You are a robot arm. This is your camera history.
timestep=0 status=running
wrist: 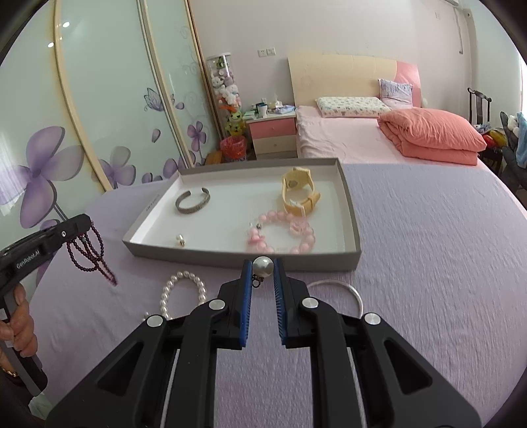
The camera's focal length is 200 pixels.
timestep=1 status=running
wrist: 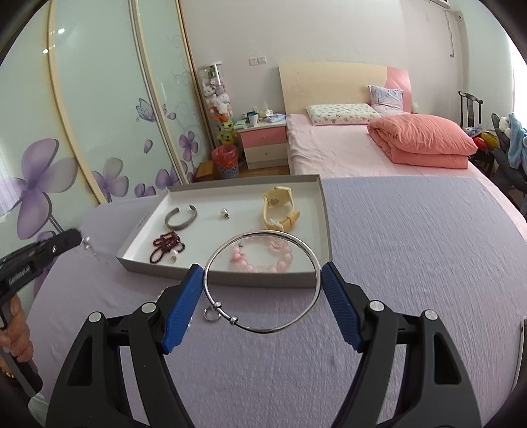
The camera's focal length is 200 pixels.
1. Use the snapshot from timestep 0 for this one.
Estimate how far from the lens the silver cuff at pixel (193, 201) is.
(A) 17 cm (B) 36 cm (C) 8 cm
(B) 36 cm
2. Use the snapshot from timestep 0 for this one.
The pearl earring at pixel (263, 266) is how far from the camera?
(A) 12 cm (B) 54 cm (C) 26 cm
(A) 12 cm
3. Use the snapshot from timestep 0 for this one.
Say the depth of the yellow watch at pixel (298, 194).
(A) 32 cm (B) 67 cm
(A) 32 cm
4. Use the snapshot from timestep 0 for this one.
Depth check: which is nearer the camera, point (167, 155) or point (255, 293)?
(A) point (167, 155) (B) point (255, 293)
(B) point (255, 293)
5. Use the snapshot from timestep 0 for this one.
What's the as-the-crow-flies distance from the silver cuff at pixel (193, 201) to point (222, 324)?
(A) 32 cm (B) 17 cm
(A) 32 cm
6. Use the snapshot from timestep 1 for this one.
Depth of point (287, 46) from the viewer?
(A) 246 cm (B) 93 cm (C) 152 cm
(C) 152 cm
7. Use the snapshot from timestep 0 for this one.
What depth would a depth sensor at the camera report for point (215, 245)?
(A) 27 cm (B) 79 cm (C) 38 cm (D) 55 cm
(A) 27 cm
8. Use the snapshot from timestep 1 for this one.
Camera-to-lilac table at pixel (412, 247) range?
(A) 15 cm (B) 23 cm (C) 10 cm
(B) 23 cm
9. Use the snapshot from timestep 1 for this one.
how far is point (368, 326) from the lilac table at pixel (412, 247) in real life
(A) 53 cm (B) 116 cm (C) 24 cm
(C) 24 cm
